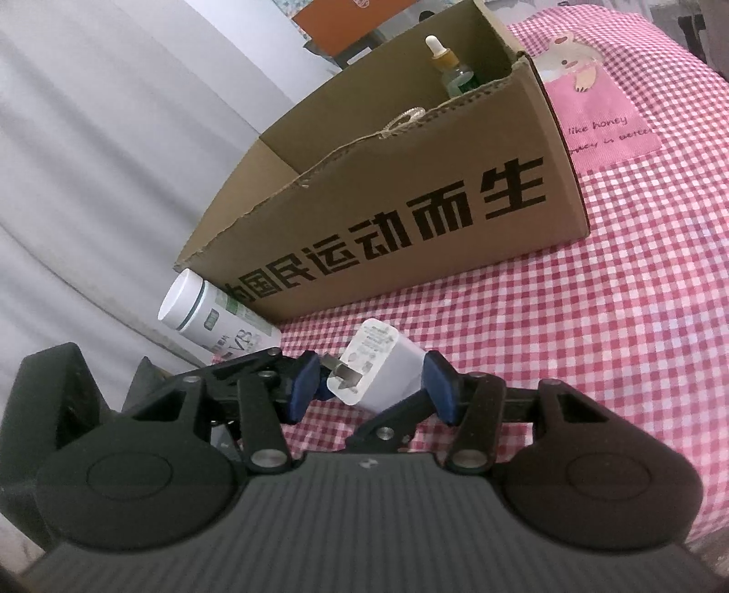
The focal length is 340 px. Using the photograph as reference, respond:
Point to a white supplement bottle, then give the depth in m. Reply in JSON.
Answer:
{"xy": [205, 315], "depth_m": 0.255}

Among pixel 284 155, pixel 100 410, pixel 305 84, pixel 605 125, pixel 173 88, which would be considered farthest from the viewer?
pixel 305 84

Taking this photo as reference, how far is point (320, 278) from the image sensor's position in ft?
0.804

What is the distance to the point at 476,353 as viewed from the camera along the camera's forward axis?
17.8 cm

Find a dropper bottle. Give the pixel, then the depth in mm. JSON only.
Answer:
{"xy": [449, 64], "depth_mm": 254}

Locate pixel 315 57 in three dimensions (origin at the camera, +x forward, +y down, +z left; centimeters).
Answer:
(153.5, -121.9, 29.9)

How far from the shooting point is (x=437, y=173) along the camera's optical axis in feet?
0.496

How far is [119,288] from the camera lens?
94.3cm

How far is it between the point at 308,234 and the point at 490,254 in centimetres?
11.1

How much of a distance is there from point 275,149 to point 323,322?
0.847 ft

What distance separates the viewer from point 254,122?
141.2 cm

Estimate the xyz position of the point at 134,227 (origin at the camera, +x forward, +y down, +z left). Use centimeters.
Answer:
(103.0, -20.3, 87.4)

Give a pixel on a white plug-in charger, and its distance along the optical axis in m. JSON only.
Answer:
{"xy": [387, 361], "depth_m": 0.138}

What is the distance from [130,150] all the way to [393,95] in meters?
1.214

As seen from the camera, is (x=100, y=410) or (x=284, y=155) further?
(x=284, y=155)

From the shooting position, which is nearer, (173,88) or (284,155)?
(284,155)

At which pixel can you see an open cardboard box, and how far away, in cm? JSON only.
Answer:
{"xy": [410, 219], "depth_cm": 18.1}

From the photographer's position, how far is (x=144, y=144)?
1051 millimetres

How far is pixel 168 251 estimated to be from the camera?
114.0cm

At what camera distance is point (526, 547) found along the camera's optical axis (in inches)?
1.36

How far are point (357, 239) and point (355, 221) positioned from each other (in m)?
0.016
